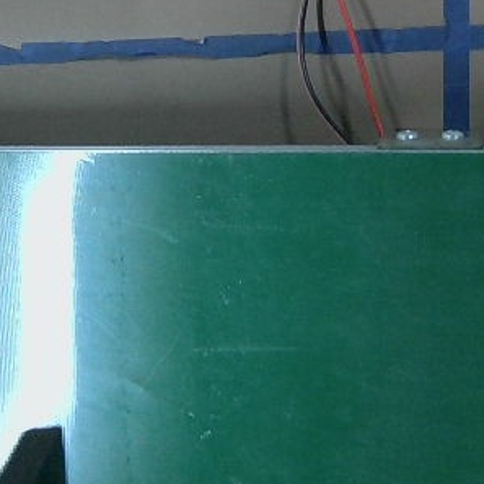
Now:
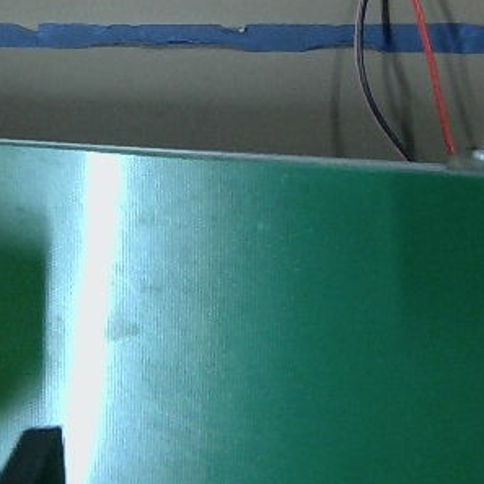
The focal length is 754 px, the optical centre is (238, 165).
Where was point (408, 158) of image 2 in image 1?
[346, 142]
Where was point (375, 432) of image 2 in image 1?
[332, 362]
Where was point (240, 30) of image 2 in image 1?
[200, 41]
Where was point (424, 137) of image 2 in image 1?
[359, 124]
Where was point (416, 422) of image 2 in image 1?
[363, 351]
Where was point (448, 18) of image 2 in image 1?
[372, 25]
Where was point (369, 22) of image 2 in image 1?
[307, 30]
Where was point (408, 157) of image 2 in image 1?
[347, 141]
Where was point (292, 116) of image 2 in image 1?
[248, 113]
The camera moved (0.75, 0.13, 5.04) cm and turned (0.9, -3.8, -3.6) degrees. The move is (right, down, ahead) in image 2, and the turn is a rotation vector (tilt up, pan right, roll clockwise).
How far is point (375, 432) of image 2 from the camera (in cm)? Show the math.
Match in image 1: (332, 362)
Lens distortion: small
With the camera's turn undone = (332, 362) rotated by (-0.9, 3.8, 3.6) degrees = (371, 384)
Parallax in y = 384 - 432 = -48 px
Pixels from centre = 384 - 165 = 219 px
Depth = (focal length × move down - pixels from centre × move ahead) / parallax = (754 × 0.13 - 219 × 5.04) / (-48) = (98.02 - 1103.76) / (-48) = -1005.74 / (-48) = 21.0 cm
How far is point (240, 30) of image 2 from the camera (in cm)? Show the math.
Match in image 1: (200, 41)
Lens distortion: small
With the camera's turn undone = (200, 41) rotated by (-0.9, 3.8, 3.6) degrees = (258, 53)
Parallax in y = 53 - 30 = 23 px
Pixels from centre = 53 - 165 = -112 px
Depth = (focal length × move down - pixels from centre × move ahead) / parallax = (754 × 0.13 - (-112) × 5.04) / 23 = (98.02 - (-564.48)) / 23 = 662.5 / 23 = 28.8 cm
